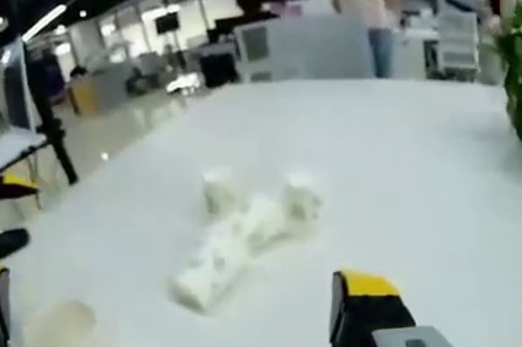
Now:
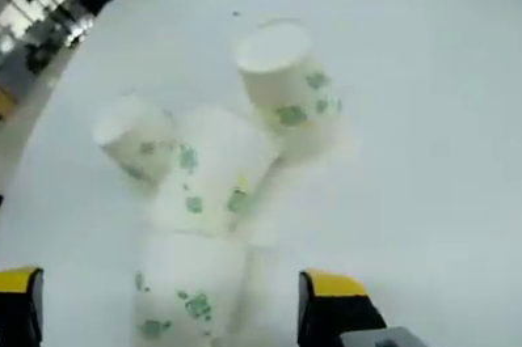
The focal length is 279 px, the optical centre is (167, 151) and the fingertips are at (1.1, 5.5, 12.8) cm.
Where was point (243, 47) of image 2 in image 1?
[294, 173]
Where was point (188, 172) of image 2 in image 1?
[241, 214]
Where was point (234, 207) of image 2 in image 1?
[252, 242]
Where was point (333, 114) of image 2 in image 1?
[319, 223]
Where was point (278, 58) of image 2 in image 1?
[304, 183]
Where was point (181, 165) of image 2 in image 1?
[239, 212]
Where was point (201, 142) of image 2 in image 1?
[253, 206]
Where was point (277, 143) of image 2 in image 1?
[285, 223]
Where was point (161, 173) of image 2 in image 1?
[226, 212]
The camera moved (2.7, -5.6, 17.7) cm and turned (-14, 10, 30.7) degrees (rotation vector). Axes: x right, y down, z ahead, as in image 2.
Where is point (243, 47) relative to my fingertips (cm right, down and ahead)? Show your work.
Same point in image 1: (294, 173)
Lens distortion: too large to triangulate
Depth by eye ≈ 16.0 cm
Right of the camera ≈ 4.7 cm
Down from the camera ≈ -6.4 cm
Offset = (right, down, depth) - fingertips = (4.7, -6.4, 16.0) - (1.1, 5.5, 12.8) = (3.6, -11.9, 3.2) cm
Would the fingertips close on that exact spot? no
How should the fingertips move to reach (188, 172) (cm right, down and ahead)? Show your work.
Same point in image 1: (241, 214)
Lens distortion: small
Corrected for the turn = (241, 214) rotated by (14, -10, -30.7) degrees = (195, 115)
Shift in y = 115 - 172 = -57 px
Pixels from centre = 115 - 151 = -36 px
Depth = (focal length × move down - pixels from centre × move ahead) / shift = (279 × (-5.6) - (-36) × 17.7) / (-57) = (-1562.4 - (-637.2)) / (-57) = -925.2 / (-57) = 16.2 cm
Right of the camera = (x - centre x) × depth / focal length = (188 - 167) × 16.2 / 279 = 1.2 cm
Down from the camera = (y - centre y) × depth / focal length = (172 - 151) × 16.2 / 279 = 1.2 cm
Offset = (right, down, depth) - fingertips = (1.2, 1.2, 16.2) - (1.1, 5.5, 12.8) = (0.1, -4.3, 3.4) cm
Would the fingertips close on that exact spot? no
